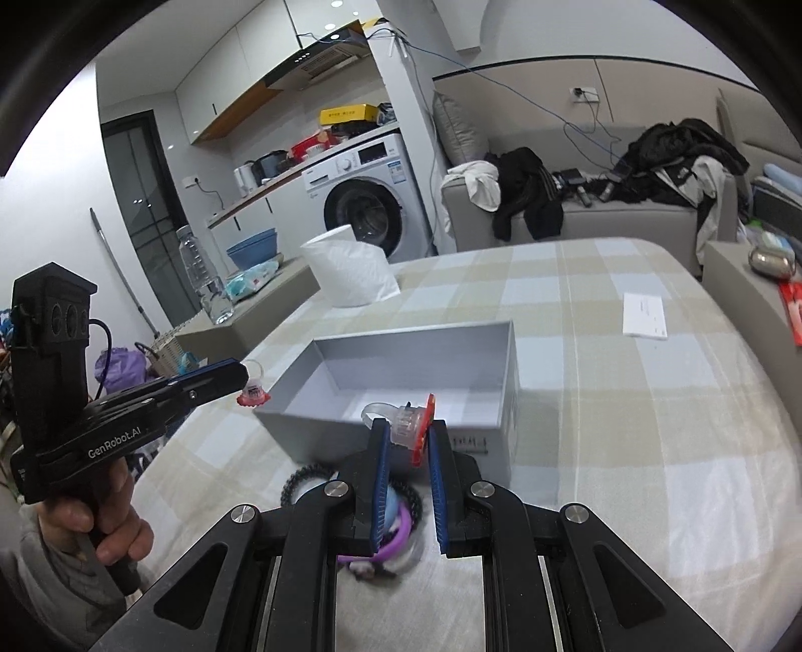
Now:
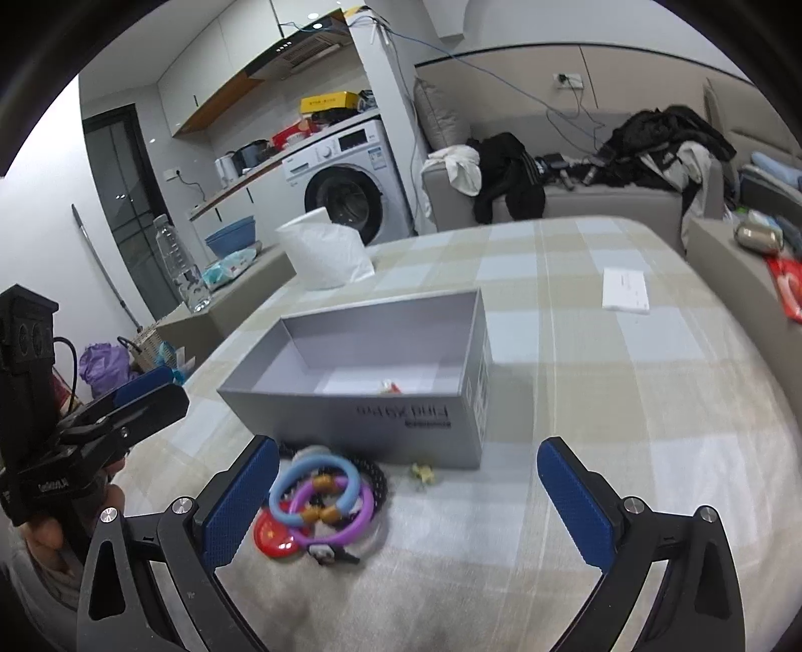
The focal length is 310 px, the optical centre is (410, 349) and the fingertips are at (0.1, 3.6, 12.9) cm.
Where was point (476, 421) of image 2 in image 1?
[509, 448]
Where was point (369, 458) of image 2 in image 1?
[404, 479]
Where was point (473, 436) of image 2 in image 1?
[506, 462]
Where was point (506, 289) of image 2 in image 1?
[531, 313]
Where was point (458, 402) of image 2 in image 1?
[497, 433]
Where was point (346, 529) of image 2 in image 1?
[386, 547]
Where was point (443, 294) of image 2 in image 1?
[477, 325]
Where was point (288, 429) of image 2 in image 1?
[322, 449]
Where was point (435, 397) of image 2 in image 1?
[477, 429]
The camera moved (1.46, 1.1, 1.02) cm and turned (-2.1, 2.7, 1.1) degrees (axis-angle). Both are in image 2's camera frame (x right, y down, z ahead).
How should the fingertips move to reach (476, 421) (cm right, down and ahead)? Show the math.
Match in image 1: (509, 448)
Lens distortion: too large to triangulate
Depth ~ 15.6 cm
Right of the camera ~ 3.4 cm
Down from the camera ~ 3.8 cm
Offset = (right, down, depth) - fingertips = (3.4, 3.8, 15.6) - (0.1, 3.6, 12.9) = (3.3, 0.2, 2.7) cm
Would the fingertips close on that exact spot? no
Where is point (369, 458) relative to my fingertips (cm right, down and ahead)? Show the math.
Match in image 1: (404, 479)
Lens distortion: too large to triangulate
Depth ~ 18.7 cm
Right of the camera ~ -2.6 cm
Down from the camera ~ 6.9 cm
Offset = (right, down, depth) - fingertips = (-2.6, 6.9, 18.7) - (0.1, 3.6, 12.9) = (-2.7, 3.3, 5.8) cm
Would the fingertips close on that exact spot? no
